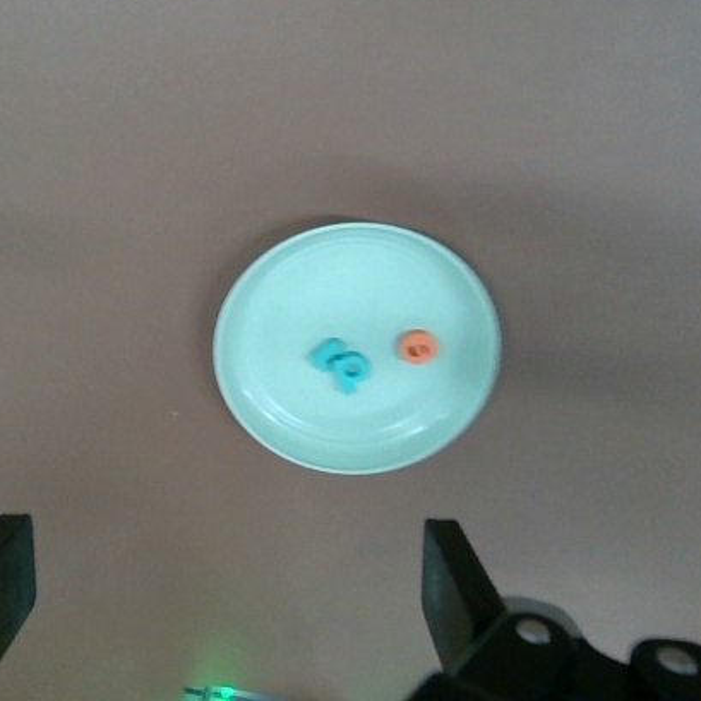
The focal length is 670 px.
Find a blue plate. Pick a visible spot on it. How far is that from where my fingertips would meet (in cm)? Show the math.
Where the fingertips would meet: at (234, 533), depth ≈ 16.4 cm
Blue plate: at (360, 285), depth ≈ 47.0 cm
Ahead = object depth - fingertip depth = 47.0 - 16.4 = 30.6 cm
Right of the fingertips ≈ 6.9 cm
Down from the fingertips ≈ -6.5 cm
Distance = √(ahead² + right² + down²) = √(30.6² + 6.9² + (-6.5)²) = 32.0 cm
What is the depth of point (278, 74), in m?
0.427
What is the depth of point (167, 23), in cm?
41.9
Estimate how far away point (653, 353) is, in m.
0.482
